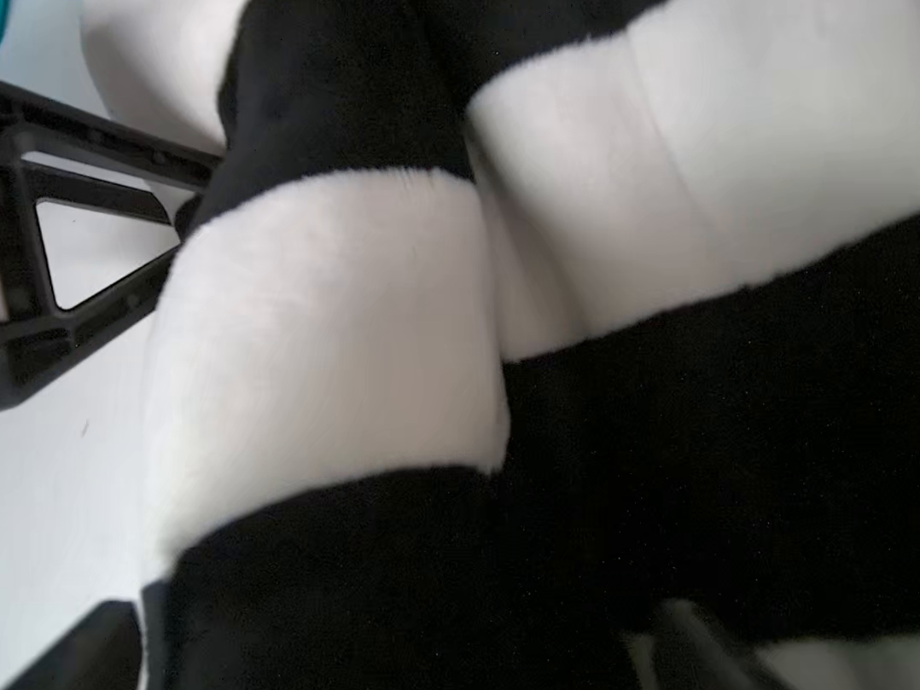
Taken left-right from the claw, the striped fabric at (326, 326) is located 0.012 m to the left.
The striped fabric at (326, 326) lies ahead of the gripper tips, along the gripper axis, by 0.024 m.
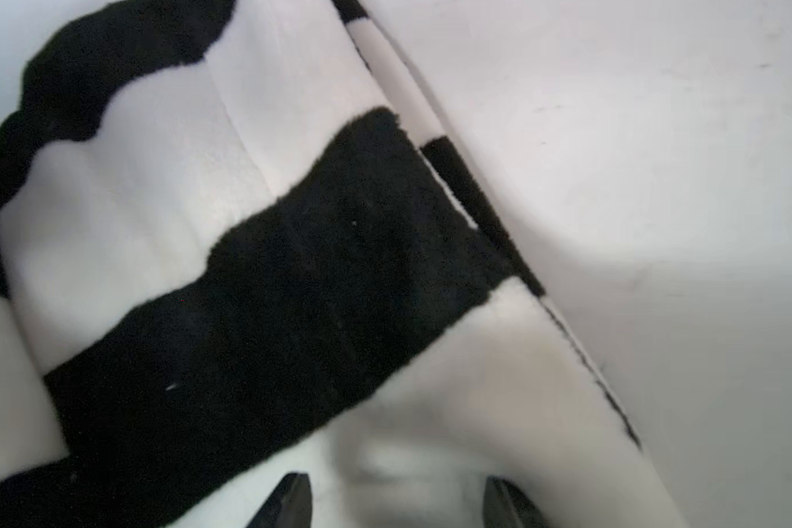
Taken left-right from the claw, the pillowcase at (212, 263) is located 0.064 m to the left.
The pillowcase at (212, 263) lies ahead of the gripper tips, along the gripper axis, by 0.058 m.
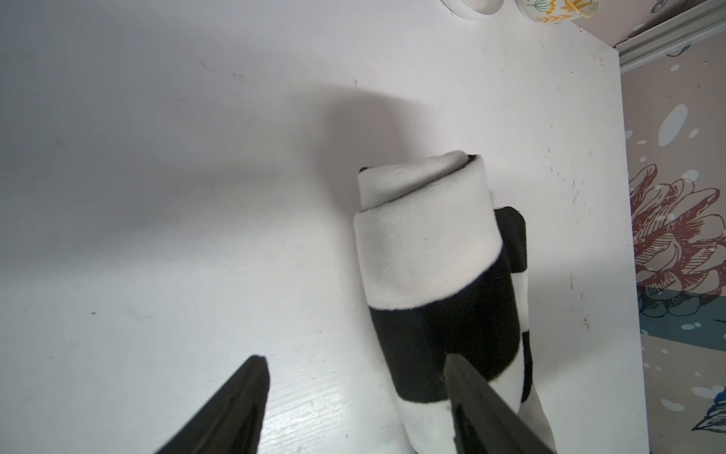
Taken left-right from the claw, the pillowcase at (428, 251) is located 0.036 m to the right.
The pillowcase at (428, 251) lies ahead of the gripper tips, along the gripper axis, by 0.050 m.
